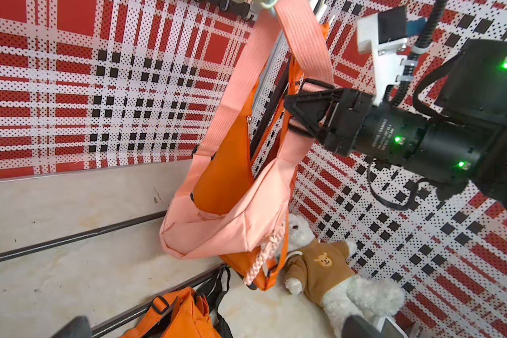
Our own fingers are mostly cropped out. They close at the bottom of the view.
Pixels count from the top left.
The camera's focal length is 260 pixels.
Q: How far sideways must you move the gripper to be aligned with the bag at (x=241, y=233)?
1) 0.034 m right 2) 0.034 m left
A: 1)
Q: How much farther forward along the approach axis is the bag at (x=241, y=233) than the fingertips?
1) 0.219 m 2) 0.127 m
A: 1)
